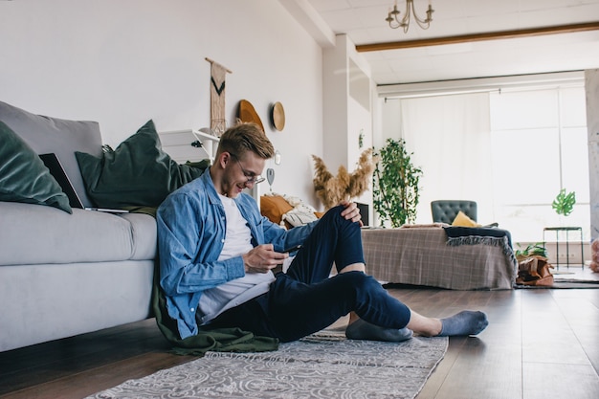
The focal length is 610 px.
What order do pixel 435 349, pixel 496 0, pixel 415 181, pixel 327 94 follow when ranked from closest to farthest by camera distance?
pixel 435 349 → pixel 496 0 → pixel 327 94 → pixel 415 181

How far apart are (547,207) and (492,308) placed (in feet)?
21.8

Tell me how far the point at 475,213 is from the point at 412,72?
241cm

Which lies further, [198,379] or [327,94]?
[327,94]

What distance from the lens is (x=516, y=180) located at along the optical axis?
31.8 feet

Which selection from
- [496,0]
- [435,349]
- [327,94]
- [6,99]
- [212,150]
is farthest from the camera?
[327,94]

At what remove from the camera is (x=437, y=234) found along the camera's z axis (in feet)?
15.9

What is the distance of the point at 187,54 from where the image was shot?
4.59 meters

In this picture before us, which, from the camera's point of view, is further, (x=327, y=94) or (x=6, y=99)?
(x=327, y=94)

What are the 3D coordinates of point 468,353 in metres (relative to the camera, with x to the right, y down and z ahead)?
(0.58, 0.53, 2.10)

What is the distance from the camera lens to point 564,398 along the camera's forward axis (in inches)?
58.9

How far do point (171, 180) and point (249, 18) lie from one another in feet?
11.1

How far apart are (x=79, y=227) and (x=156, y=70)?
2.53 m

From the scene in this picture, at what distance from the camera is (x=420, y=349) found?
2.08 metres

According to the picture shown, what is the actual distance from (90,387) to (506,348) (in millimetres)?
1412

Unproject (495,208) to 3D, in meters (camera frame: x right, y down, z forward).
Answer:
(3.10, 0.14, 9.73)

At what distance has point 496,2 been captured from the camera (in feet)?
22.3

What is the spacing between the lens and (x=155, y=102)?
4180 millimetres

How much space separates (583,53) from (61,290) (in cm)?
855

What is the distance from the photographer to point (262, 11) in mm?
6008

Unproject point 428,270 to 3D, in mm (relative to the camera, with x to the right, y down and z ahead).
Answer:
(1015, 559, 4848)

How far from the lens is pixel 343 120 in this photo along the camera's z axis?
7926mm

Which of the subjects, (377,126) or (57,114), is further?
(377,126)
